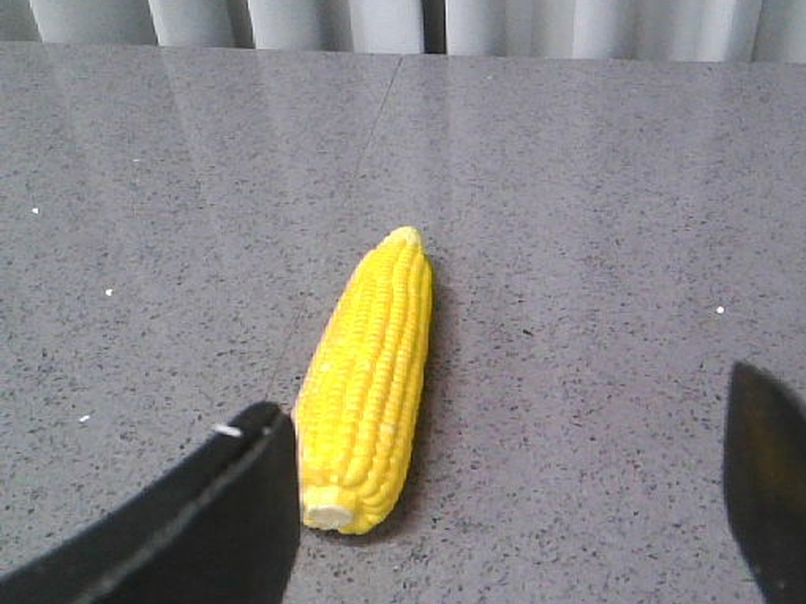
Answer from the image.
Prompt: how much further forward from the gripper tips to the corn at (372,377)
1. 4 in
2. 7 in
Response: 2

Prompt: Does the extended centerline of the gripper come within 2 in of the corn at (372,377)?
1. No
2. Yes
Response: 1

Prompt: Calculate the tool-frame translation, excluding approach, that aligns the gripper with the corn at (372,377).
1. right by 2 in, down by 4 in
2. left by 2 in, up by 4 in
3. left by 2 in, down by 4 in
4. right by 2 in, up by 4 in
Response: 3

